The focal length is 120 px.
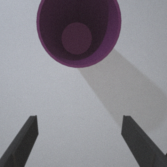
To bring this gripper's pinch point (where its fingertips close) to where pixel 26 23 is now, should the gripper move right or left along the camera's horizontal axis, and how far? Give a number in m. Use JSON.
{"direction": "left", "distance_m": 0.102}

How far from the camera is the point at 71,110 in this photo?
25.3 cm

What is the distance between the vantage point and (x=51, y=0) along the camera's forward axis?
0.407 ft

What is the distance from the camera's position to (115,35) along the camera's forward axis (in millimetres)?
130

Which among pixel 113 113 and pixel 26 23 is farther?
pixel 113 113

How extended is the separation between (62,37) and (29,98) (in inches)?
5.64

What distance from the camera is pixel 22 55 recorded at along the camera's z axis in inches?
8.60

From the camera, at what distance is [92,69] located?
0.236m

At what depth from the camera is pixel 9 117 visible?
0.246 m

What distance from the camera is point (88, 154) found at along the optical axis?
28.3cm

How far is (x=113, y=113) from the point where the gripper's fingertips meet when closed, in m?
0.192

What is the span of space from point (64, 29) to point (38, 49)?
2.43 inches

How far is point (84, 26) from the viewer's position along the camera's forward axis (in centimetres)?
21.3

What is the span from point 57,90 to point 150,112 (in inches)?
8.25

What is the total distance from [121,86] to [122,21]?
0.124m

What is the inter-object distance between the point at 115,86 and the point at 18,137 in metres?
0.216

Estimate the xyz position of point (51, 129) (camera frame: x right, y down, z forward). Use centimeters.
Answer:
(-7.4, 10.6, 26.1)

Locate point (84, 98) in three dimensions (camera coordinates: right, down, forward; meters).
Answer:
(0.003, 0.033, 0.250)

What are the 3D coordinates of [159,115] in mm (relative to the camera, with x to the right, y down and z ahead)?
(169, 72, 273)

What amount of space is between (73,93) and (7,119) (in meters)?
0.161

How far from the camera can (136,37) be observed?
229mm
